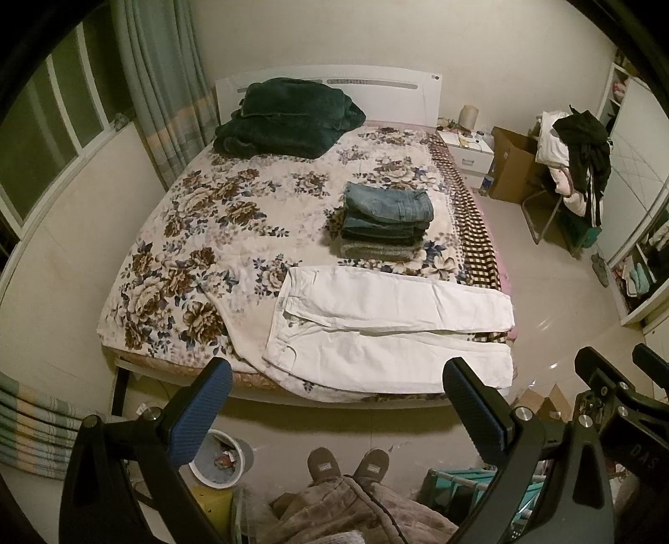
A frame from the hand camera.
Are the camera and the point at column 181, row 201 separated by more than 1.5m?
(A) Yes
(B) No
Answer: B
